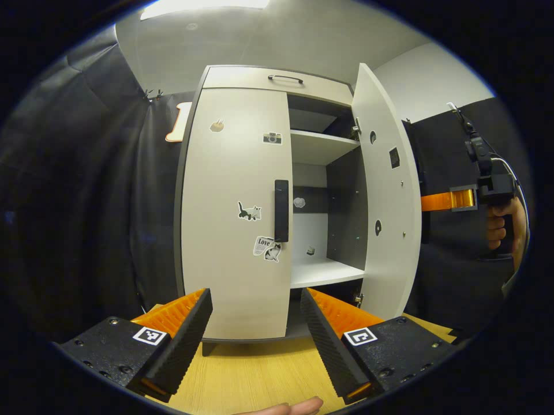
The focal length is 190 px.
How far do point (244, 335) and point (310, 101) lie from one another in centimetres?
82.5

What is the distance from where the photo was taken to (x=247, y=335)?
385 mm

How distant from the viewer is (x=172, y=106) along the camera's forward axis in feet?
2.534

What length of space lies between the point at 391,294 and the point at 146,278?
988 millimetres

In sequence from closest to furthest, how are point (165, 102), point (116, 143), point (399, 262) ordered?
point (399, 262)
point (116, 143)
point (165, 102)

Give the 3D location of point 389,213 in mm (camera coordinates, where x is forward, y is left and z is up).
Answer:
(393, -276, -15)

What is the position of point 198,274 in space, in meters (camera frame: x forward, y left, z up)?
(0.359, 0.172, -0.171)

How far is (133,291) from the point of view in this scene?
0.597 meters

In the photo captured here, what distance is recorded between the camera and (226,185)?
0.385m

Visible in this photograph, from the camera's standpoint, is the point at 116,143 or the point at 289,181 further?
the point at 116,143

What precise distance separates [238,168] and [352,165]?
386 millimetres

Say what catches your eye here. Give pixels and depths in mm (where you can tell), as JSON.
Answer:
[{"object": "thin handle", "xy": [285, 78], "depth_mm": 467}, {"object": "wooden tabletop", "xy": [246, 380]}, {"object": "black handle", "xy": [281, 210], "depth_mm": 376}]

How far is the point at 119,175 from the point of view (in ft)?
1.887

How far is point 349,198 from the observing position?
0.601 m

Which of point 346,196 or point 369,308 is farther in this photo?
point 346,196

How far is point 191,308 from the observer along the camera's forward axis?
101 millimetres

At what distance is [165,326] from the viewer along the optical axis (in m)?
0.070

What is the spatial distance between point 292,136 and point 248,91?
0.203 m
